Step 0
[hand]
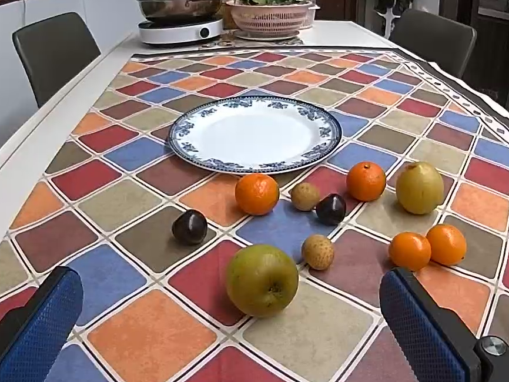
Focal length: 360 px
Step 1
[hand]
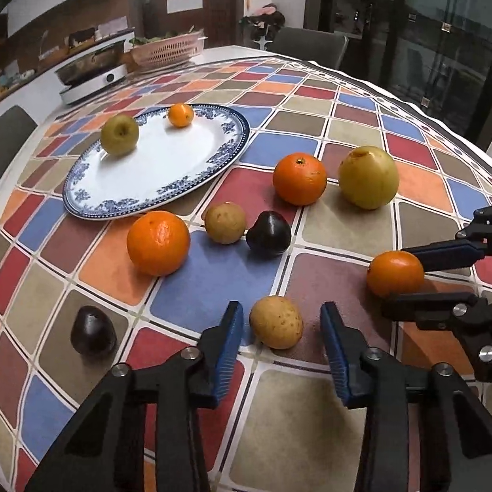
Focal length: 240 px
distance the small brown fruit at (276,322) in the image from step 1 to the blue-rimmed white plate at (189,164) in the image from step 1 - 6.8 in
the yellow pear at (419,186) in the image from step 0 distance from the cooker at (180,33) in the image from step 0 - 31.1 in
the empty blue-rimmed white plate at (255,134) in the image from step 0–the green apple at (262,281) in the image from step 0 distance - 10.8 in
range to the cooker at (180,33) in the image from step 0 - 36.2 in
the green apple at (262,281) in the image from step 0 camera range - 8.5 in
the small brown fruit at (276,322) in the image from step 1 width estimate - 1.0 in
